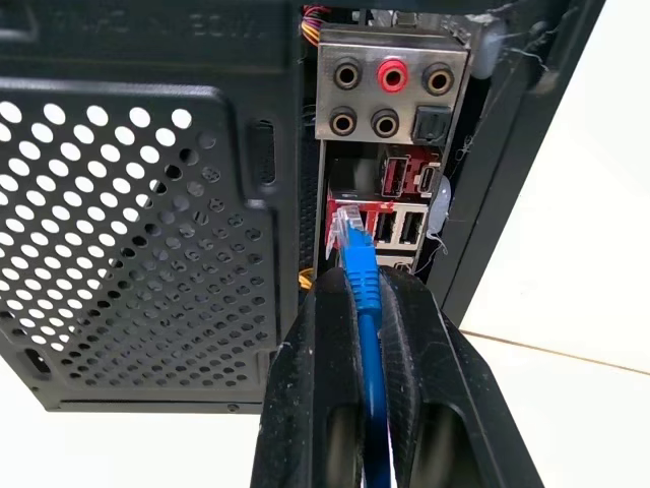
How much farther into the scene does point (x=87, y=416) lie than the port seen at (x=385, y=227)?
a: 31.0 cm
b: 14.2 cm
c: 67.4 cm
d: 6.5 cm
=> d
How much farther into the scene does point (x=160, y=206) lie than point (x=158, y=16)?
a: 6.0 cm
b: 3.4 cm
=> b
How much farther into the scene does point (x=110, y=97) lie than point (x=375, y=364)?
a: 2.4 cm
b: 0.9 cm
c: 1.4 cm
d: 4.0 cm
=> a
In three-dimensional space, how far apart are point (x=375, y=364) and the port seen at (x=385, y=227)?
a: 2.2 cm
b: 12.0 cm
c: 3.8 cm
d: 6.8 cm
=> d
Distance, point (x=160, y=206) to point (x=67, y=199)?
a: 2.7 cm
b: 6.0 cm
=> a
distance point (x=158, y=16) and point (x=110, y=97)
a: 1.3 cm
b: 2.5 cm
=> b
